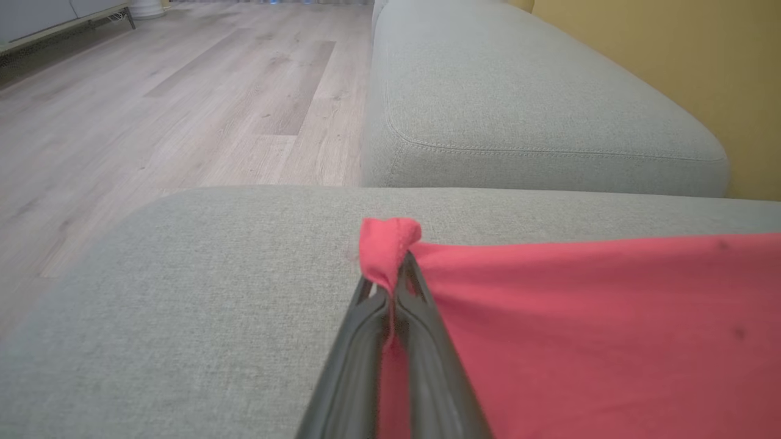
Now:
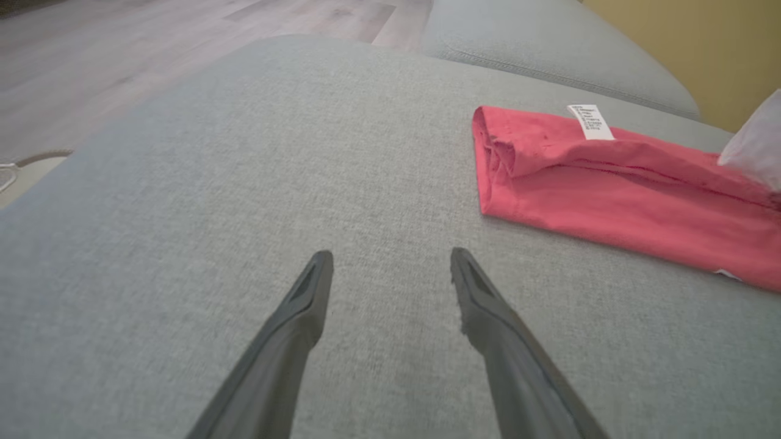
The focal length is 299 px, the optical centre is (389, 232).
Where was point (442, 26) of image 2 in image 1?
[388, 101]
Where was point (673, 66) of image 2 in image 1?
[667, 86]
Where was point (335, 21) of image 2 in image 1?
[272, 72]
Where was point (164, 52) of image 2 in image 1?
[76, 156]
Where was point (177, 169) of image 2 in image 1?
out of view
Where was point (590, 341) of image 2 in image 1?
out of view
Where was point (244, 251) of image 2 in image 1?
out of view
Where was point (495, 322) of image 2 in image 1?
on the gripper
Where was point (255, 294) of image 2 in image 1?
out of view
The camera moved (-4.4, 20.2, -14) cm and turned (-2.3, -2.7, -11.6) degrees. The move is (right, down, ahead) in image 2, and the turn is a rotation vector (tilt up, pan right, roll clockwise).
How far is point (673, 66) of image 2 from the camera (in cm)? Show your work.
Same point in image 1: (667, 86)
Lens distortion: too large to triangulate
Estimated depth ~ 67.6 cm
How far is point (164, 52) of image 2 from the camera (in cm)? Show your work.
Same point in image 1: (76, 156)
Lens distortion: too large to triangulate
Estimated depth ~ 108.1 cm
